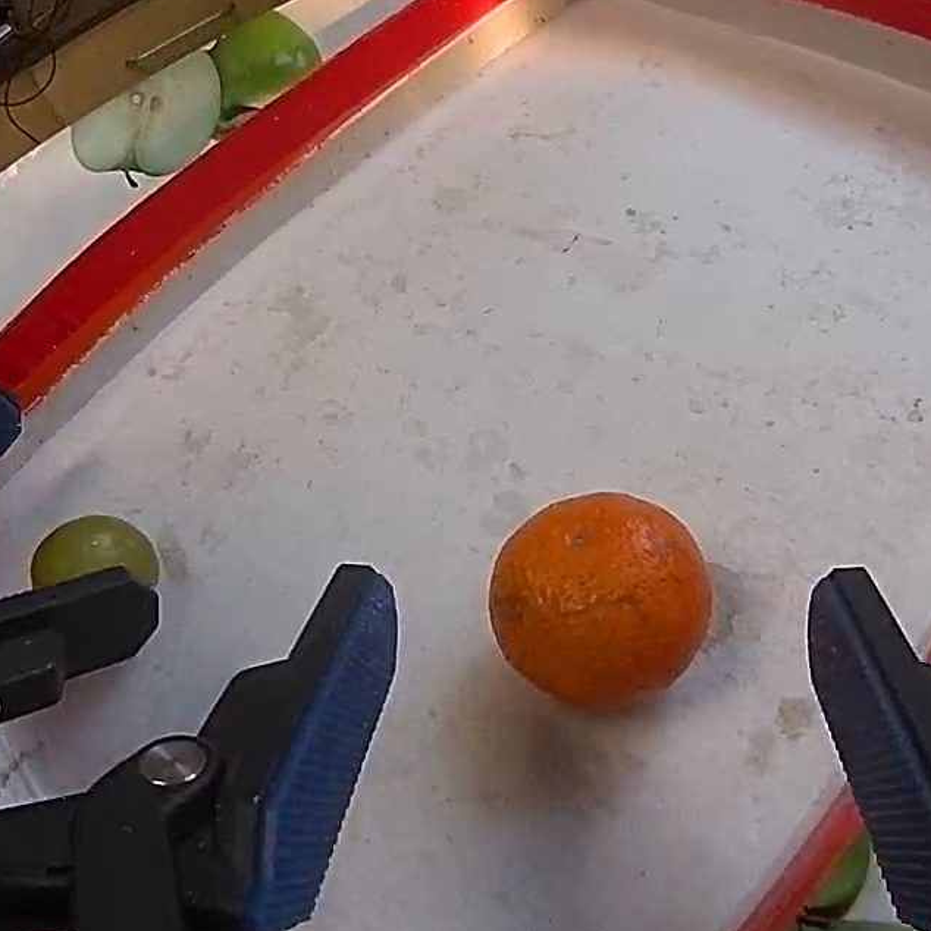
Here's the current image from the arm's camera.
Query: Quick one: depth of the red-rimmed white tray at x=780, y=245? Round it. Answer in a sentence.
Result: The red-rimmed white tray at x=780, y=245 has a depth from the camera of 21 centimeters.
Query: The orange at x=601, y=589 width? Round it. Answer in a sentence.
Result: For the orange at x=601, y=589, the width is 4 centimeters.
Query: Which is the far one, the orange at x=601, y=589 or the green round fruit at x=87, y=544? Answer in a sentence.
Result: Looking at the orange at x=601, y=589 and the green round fruit at x=87, y=544, the one further back is the green round fruit.
